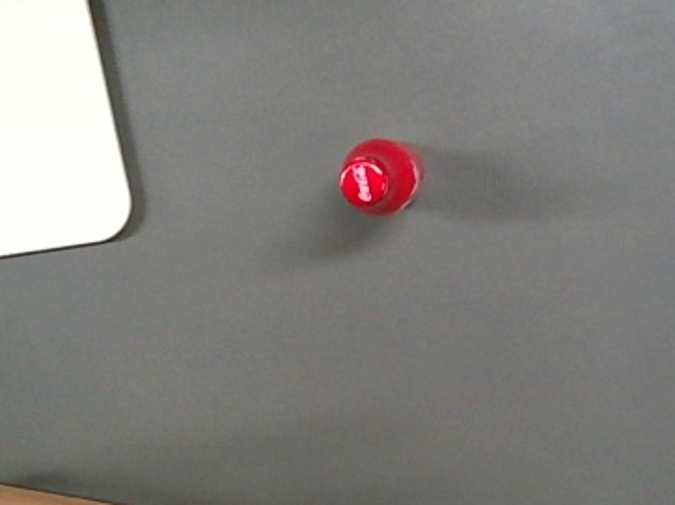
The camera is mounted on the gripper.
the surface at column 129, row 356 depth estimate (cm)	64.2
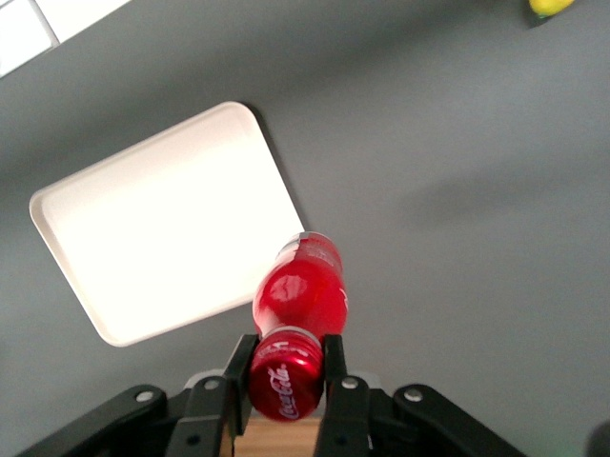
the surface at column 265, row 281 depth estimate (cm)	17.4
